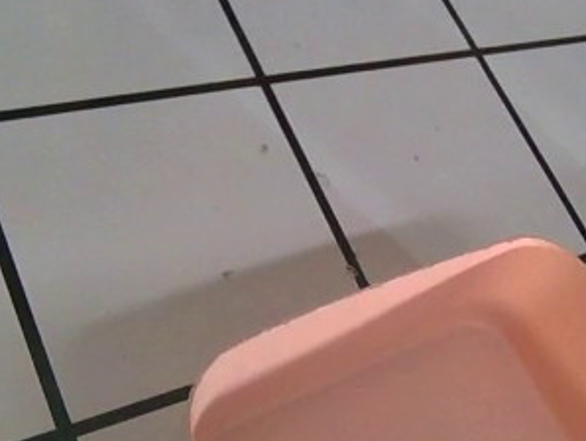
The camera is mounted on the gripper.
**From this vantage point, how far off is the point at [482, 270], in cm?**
23.1 cm.

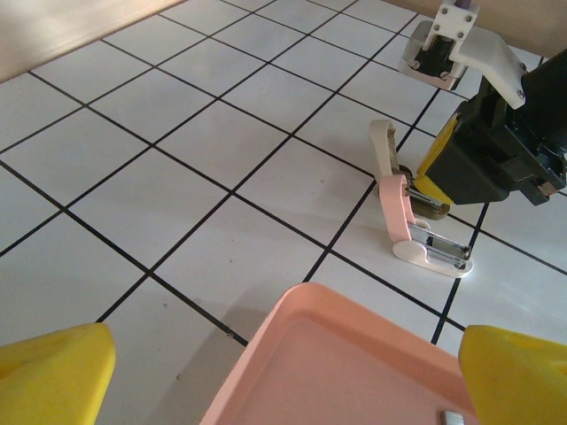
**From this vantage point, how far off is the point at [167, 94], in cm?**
39.6 cm.

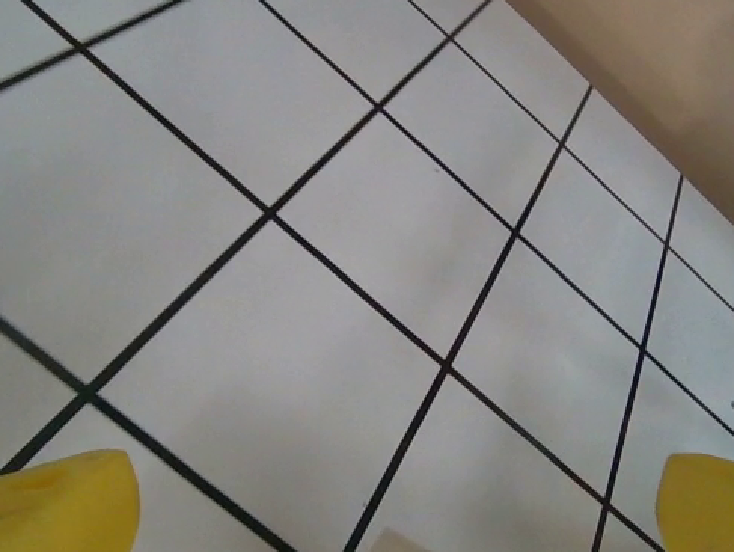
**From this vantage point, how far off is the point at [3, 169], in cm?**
20.6 cm.

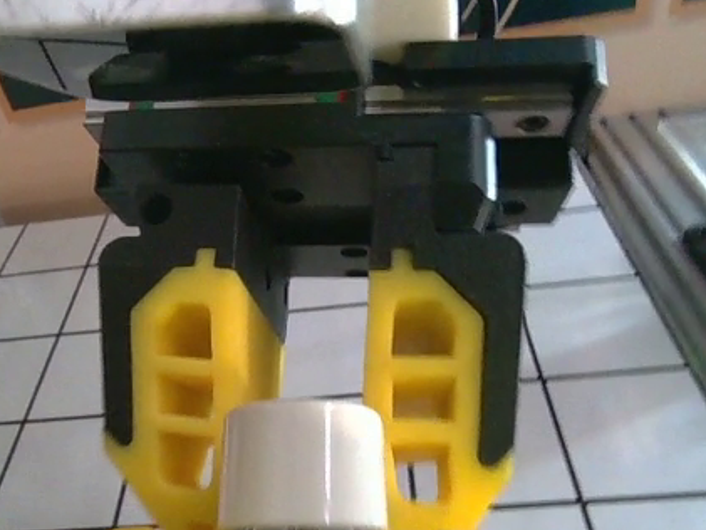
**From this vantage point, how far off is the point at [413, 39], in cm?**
12.3 cm.

